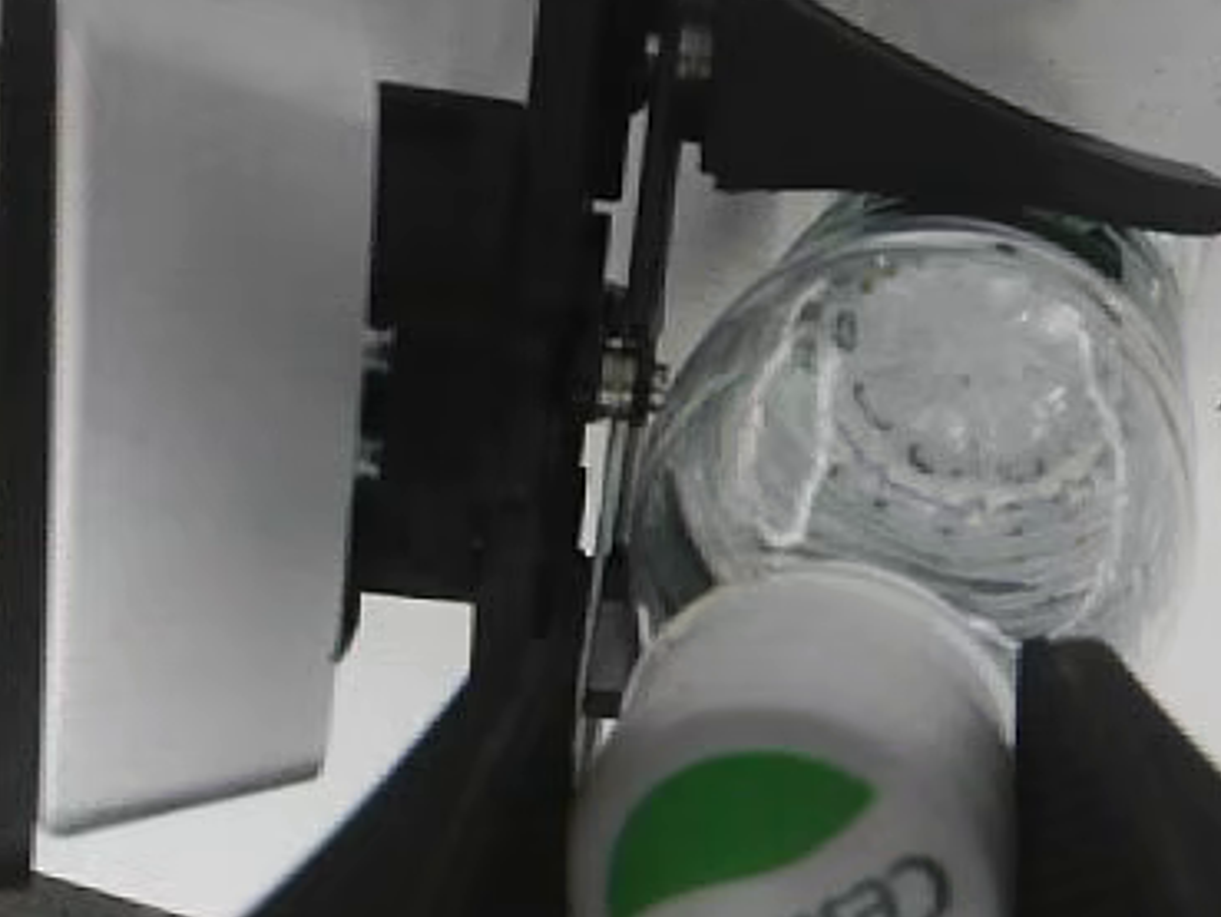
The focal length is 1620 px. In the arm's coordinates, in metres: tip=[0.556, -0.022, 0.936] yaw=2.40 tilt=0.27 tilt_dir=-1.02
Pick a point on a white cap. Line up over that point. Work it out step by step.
White cap: pixel (795, 885)
Going straight down, the gripper lands at: (803, 760)
Offset right in the image ~ 0.004 m
Offset up in the image ~ 0.001 m
Image right, in the arm's axes = (cos(yaw), sin(yaw)) = (cos(2.40), sin(2.40)) = (-0.737, 0.675)
Image up, in the arm's axes = (-sin(yaw), cos(yaw)) = (-0.675, -0.737)
Move = offset right * image right + offset up * image up = 0.004 * (-0.737, 0.675) + 0.001 * (-0.675, -0.737) = (-0.004, 0.002) m
Target = tip + move = (0.556, -0.022) + (-0.004, 0.002) = (0.552, -0.020) m
Length of the move = sqrt((-0.004)**2 + 0.002**2) = 0.004 m
Lined up before moving (within 0.02 m)? 0.004 < 0.02, so yes
